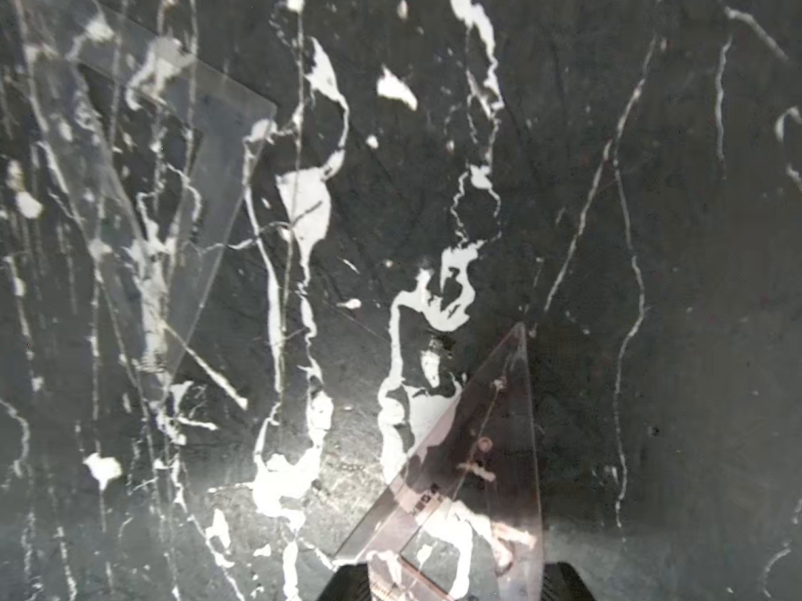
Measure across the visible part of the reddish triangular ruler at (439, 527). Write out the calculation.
Actual size: about 5.6 cm
Opposite edges: (352, 533), (541, 522)
Apparent size = sqrt((541 - 352)^2 + (533 - 522)^2) = 189 px
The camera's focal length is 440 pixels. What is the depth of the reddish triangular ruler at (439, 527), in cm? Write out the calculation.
Distance from the camera = focal length * actual size / apparent size = 440 * 5.6 / 189 = 13.0 cm
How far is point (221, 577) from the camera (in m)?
0.140
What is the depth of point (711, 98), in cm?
10.4
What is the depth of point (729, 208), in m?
0.107
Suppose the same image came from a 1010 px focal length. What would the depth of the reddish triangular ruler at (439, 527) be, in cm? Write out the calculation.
Distance from the camera = focal length * actual size / apparent size = 1010 * 5.6 / 189 = 29.9 cm
